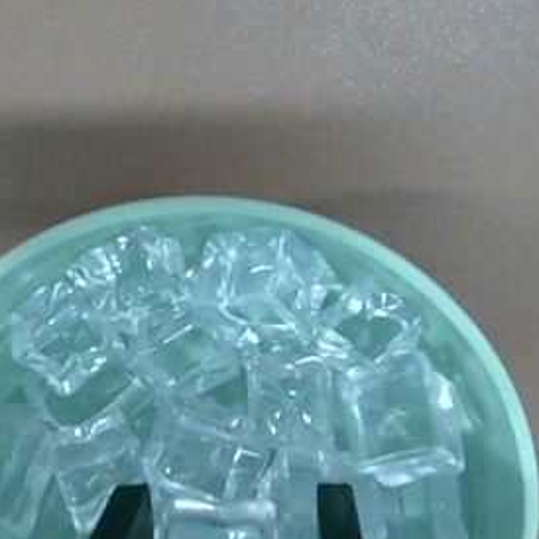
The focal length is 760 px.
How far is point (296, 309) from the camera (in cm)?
17.2
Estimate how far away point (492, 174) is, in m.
0.194
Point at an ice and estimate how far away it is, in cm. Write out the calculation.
Pixel: (400, 412)
Opposite edges: (390, 356), (410, 478)
Span in the image = √((410 − 390)² + (478 − 356)²) = 124 px
Actual span ≈ 2.7 cm
Depth = focal length × actual span / span in the image = 760 × 2.7 / 124 = 16.5 cm
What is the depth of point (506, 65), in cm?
18.9
